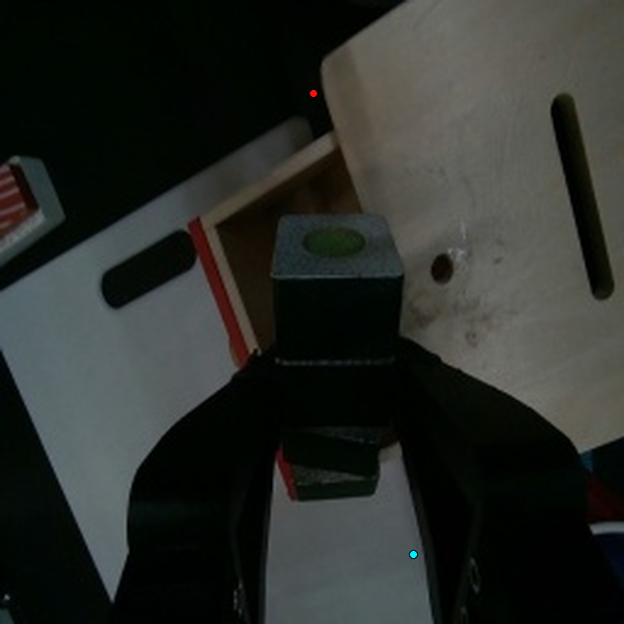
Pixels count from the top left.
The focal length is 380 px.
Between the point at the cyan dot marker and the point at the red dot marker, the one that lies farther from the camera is the point at the cyan dot marker.
